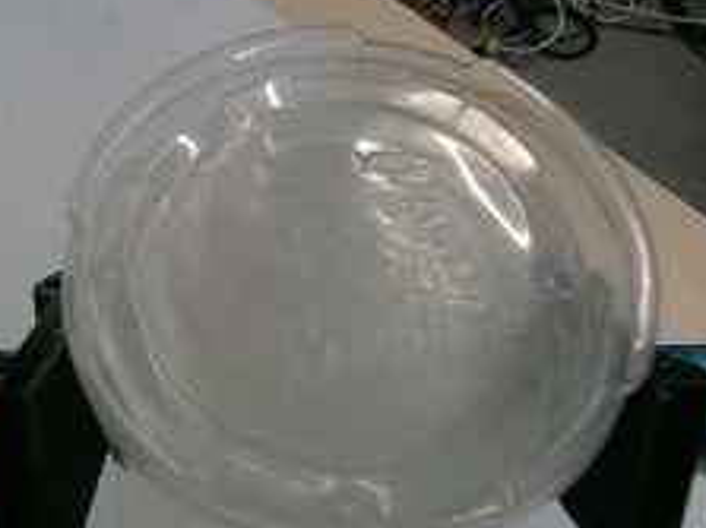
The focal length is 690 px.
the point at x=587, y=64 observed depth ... 131.5 cm
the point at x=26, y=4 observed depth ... 33.1 cm
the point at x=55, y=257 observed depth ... 25.9 cm
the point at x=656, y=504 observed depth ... 8.1 cm
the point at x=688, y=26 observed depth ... 138.1 cm
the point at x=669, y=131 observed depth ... 125.4 cm
